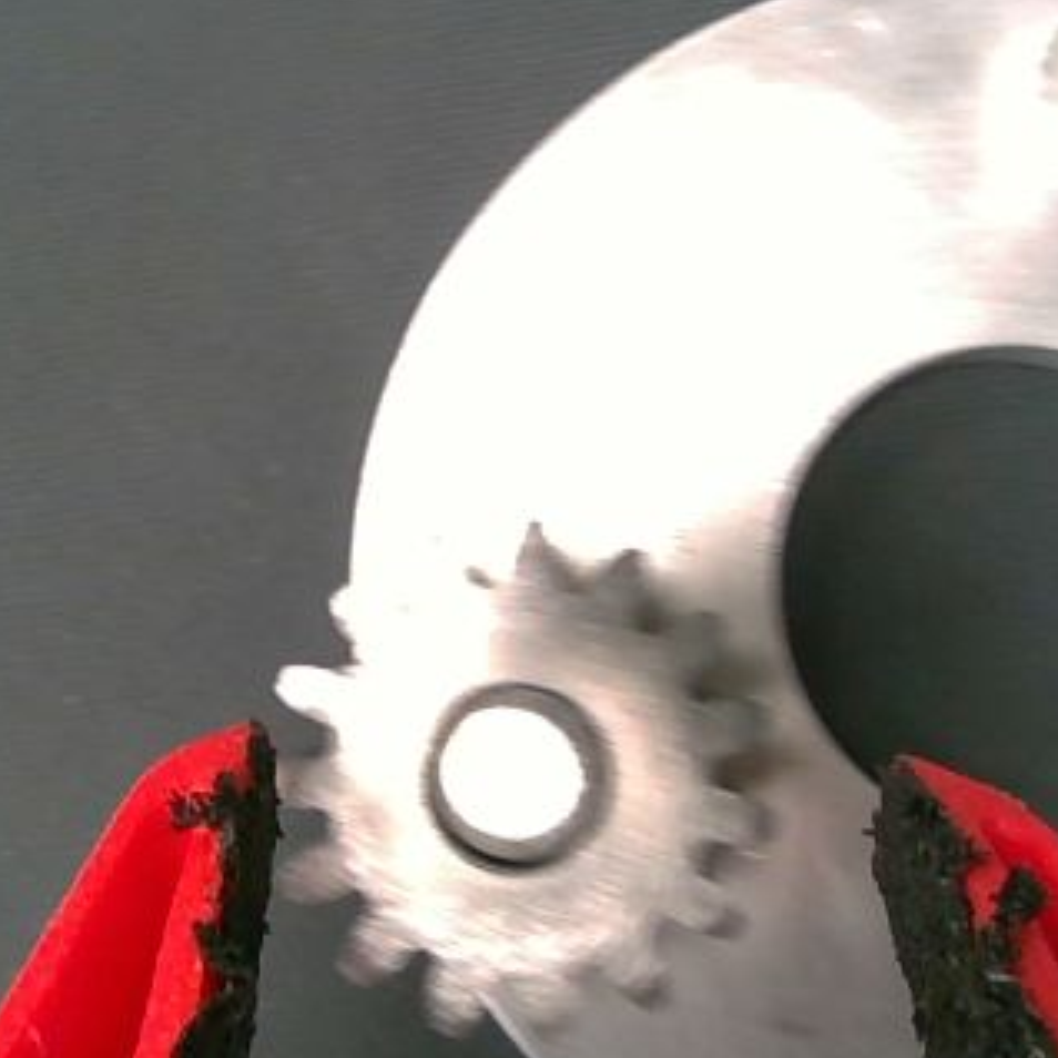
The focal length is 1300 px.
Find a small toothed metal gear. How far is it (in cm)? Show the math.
Location: (520, 796)
Opposite edges: (518, 560), (526, 1016)
Size in pixels = √((526 - 518)² + (1016 - 560)²) = 456 px
True size ≈ 3.4 cm
Distance = focal length × true size / size in pixels = 1300 × 3.4 / 456 = 9.7 cm
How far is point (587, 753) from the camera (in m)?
0.10
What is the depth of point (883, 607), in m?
0.14
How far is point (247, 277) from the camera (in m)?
0.14
